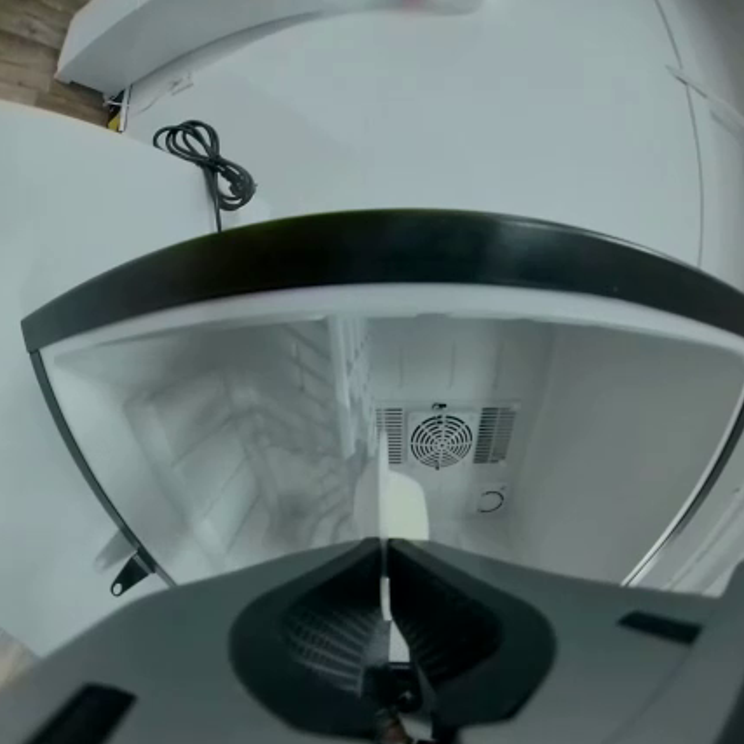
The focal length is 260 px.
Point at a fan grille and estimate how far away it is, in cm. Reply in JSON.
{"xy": [441, 439], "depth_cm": 32.8}
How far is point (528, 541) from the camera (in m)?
0.327
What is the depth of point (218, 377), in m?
0.252
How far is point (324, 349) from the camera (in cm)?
28.7
